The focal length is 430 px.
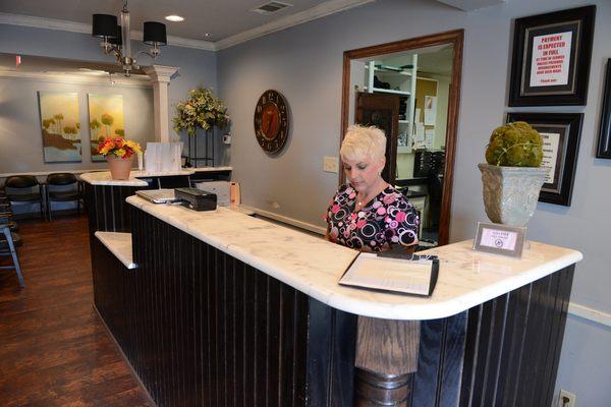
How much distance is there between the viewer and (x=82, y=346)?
120 inches

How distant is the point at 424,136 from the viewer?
599 cm

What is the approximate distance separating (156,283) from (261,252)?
1106 millimetres

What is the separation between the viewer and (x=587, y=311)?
2.10m

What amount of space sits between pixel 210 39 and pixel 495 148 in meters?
4.42

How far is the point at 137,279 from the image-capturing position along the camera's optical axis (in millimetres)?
2475

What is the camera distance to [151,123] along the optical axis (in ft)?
28.7

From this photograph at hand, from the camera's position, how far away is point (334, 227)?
2.09 metres

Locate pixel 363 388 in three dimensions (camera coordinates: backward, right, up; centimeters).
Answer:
(-112, 15, -48)

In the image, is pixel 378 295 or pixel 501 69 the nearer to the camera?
pixel 378 295

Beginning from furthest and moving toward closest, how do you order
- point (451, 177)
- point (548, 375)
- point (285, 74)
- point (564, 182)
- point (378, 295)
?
point (285, 74) > point (451, 177) > point (564, 182) > point (548, 375) > point (378, 295)

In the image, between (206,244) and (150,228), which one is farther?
(150,228)

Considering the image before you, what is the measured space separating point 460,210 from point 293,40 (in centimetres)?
232

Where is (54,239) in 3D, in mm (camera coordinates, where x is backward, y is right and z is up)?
(-6023, -3508, -505)

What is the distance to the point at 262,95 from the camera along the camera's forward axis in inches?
178

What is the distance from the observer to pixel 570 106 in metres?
2.08

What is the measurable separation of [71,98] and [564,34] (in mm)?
7879

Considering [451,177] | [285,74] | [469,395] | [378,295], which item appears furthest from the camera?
[285,74]

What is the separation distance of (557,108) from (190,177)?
12.5ft

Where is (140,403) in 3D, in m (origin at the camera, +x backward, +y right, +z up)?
(-2.43, -0.93, -1.13)

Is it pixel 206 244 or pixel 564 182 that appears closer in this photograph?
pixel 206 244

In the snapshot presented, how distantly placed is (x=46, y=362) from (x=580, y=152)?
11.0ft

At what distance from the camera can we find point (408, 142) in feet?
17.0
